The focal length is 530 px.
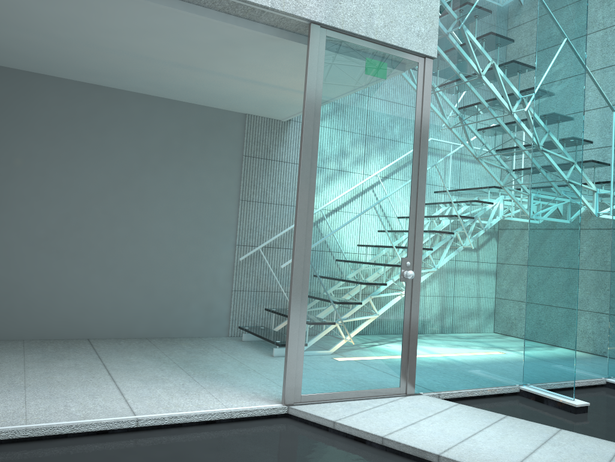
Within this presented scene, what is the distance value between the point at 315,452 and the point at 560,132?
2583 mm

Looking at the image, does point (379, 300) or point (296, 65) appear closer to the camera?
point (379, 300)

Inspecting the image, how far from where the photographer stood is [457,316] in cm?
335

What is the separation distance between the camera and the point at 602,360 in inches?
158

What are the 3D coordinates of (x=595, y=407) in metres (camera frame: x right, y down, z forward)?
(1.84, 1.24, 3.39)

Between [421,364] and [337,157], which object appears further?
[421,364]

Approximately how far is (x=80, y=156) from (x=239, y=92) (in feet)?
4.40

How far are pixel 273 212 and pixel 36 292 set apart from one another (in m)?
2.05

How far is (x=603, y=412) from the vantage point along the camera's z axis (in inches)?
130

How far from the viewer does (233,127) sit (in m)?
4.78

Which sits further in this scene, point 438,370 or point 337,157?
point 438,370

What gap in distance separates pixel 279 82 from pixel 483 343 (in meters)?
2.27

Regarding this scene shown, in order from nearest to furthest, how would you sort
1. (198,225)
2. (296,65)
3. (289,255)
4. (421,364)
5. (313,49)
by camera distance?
(313,49) < (421,364) < (296,65) < (198,225) < (289,255)

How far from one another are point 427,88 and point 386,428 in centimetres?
197

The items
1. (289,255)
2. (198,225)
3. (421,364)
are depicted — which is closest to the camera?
(421,364)

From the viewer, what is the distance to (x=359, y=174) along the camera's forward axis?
3.03m

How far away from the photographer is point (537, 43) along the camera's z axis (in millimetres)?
3771

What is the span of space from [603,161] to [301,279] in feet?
9.04

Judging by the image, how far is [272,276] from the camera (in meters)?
4.92

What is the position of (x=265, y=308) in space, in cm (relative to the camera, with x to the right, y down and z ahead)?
(-38, 85, 474)

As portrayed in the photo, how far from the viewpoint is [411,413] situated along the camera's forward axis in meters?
2.77

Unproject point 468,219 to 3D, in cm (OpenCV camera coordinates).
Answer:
(103, 4, 342)

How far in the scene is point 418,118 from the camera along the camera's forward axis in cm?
325
